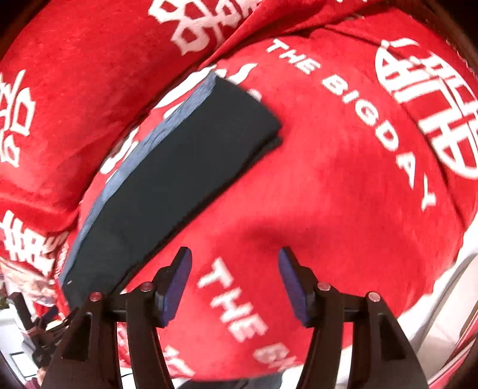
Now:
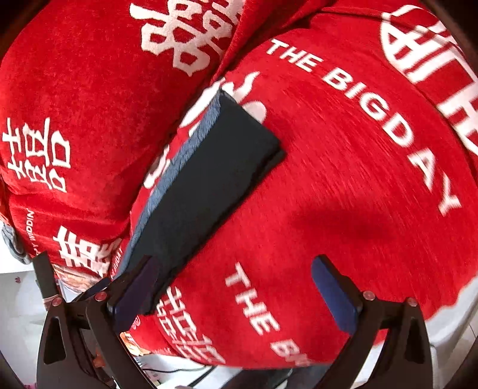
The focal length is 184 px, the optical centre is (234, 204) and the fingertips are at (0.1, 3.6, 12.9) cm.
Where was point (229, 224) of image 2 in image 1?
[207, 215]
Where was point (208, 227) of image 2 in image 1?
[183, 216]
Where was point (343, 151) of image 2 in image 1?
[339, 145]
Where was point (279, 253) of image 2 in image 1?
[270, 246]
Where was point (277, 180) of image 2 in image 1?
[269, 169]
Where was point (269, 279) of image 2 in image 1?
[256, 277]
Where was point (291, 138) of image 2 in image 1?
[288, 128]
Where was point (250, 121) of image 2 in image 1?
[249, 100]
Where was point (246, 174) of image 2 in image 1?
[237, 157]
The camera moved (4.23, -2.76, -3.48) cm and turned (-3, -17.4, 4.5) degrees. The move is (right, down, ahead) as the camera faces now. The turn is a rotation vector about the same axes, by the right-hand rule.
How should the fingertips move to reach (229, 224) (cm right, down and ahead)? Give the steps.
Match in image 1: (207, 215)
Lens distortion: small
With the camera's turn undone = (207, 215) rotated by (3, 17.4, -4.5) degrees = (264, 205)
Disparity in x = 264 − 229 = 35 px
Pixels from centre = 264 − 234 = 30 px
Depth = (focal length × move right − pixels from centre × move ahead) ÷ disparity = (184 × 4.23 − 30 × (-3.48)) ÷ 35 = (778.32 − (-104.4)) ÷ 35 = 882.72 ÷ 35 = 25.2 cm
Right of the camera = (x − centre x) × depth ÷ focal length = (229 − 234) × 25.2 ÷ 184 = -0.7 cm
Down from the camera = (y − centre y) × depth ÷ focal length = (224 − 204) × 25.2 ÷ 184 = 2.7 cm
From the fingertips = (right, down, depth) − fingertips = (-0.7, 2.7, 25.2) − (0.1, 3.6, 12.9) = (-0.8, -0.9, 12.3) cm
Is that point where the fingertips would close? no
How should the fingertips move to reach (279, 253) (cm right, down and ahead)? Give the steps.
Match in image 1: (270, 246)
Lens distortion: small
With the camera's turn undone = (270, 246) rotated by (3, 17.4, -4.5) degrees = (336, 235)
Disparity in x = 336 − 279 = 57 px
Pixels from centre = 336 − 234 = 102 px
Depth = (focal length × move right − pixels from centre × move ahead) ÷ disparity = (184 × 4.23 − 102 × (-3.48)) ÷ 57 = (778.32 − (-354.96)) ÷ 57 = 1133.28 ÷ 57 = 19.9 cm
Right of the camera ≈ 5.1 cm
Down from the camera ≈ 5.5 cm
From the fingertips = (right, down, depth) − fingertips = (5.1, 5.5, 19.9) − (0.1, 3.6, 12.9) = (5.0, 1.9, 7.0) cm
Is that point where the fingertips would close? no
